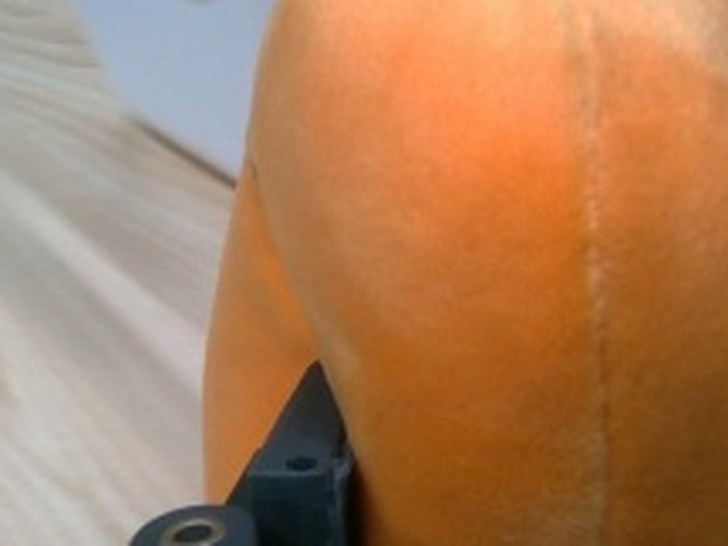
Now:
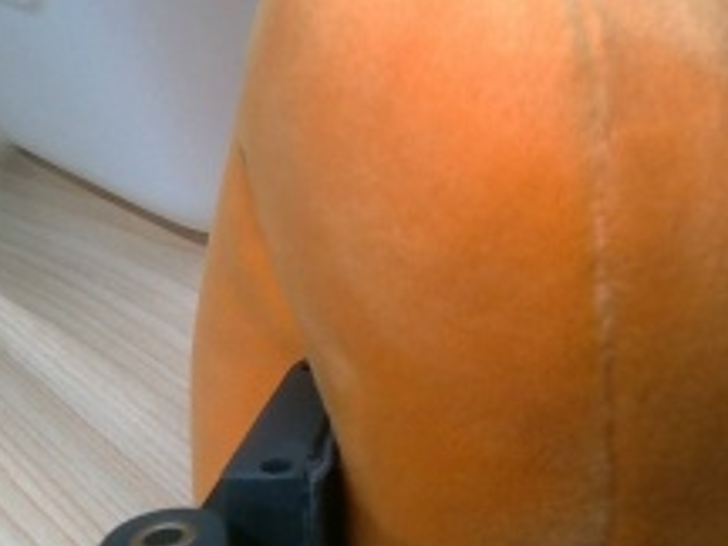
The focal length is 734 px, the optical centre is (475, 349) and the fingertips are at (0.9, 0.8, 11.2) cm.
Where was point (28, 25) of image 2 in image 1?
[190, 12]
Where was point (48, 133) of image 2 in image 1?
[179, 115]
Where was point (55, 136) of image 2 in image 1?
[186, 118]
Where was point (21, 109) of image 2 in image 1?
[156, 89]
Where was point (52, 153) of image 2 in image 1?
[177, 133]
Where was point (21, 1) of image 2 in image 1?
out of view
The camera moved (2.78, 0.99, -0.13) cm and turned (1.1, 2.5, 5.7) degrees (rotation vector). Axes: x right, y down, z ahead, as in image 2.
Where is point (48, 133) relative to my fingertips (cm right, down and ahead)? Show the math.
Same point in image 1: (179, 115)
Lens distortion: small
Corrected for the turn = (179, 115) rotated by (-1.1, -2.5, -5.7) degrees = (121, 159)
Parallax in x = 121 - 48 = 73 px
Pixels from centre = 121 - 475 = -354 px
Depth = (focal length · move right - pixels from centre · move ahead) / parallax = (734 · 2.78 - (-354) · (-0.13)) / 73 = (2040.52 - 46.02) / 73 = 1994.5 / 73 = 27.3 cm
Right of the camera = (x - centre x) · depth / focal length = (48 - 475) · 27.3 / 734 = -15.9 cm
Down from the camera = (y - centre y) · depth / focal length = (133 - 349) · 27.3 / 734 = -8.0 cm
Offset = (right, down, depth) - fingertips = (-15.9, -8.0, 27.3) - (0.9, 0.8, 11.2) = (-16.8, -8.8, 16.1) cm
Would the fingertips close on that exact spot? no
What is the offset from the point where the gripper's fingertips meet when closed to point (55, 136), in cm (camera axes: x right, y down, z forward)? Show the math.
Same point in image 1: (186, 118)
Lens distortion: small
Corrected for the turn = (186, 118) rotated by (-1.1, -2.5, -5.7) degrees = (129, 161)
Parallax in x = 129 - 55 = 74 px
Pixels from centre = 129 - 475 = -346 px
Depth = (focal length · move right - pixels from centre · move ahead) / parallax = (734 · 2.78 - (-346) · (-0.13)) / 74 = (2040.52 - 44.98) / 74 = 1995.54 / 74 = 27.0 cm
Right of the camera ≈ -15.6 cm
Down from the camera ≈ -7.9 cm
Offset = (right, down, depth) - fingertips = (-15.6, -7.9, 27.0) - (0.9, 0.8, 11.2) = (-16.5, -8.7, 15.8) cm
Would the fingertips close on that exact spot? no
